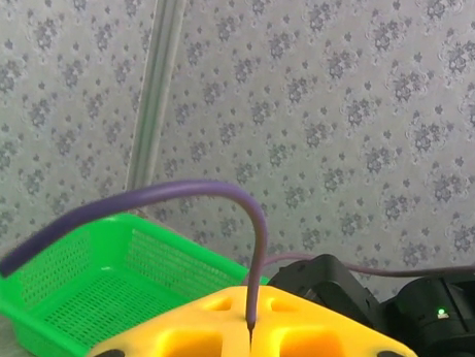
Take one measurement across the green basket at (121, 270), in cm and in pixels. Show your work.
True size ~ 26.2 cm
Edges: (14, 332), (185, 239)
Apparent size = sqrt((185 - 14)**2 + (332 - 239)**2) = 195 px
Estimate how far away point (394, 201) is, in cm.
68.5
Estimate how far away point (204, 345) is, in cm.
7.1
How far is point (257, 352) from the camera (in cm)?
6.4
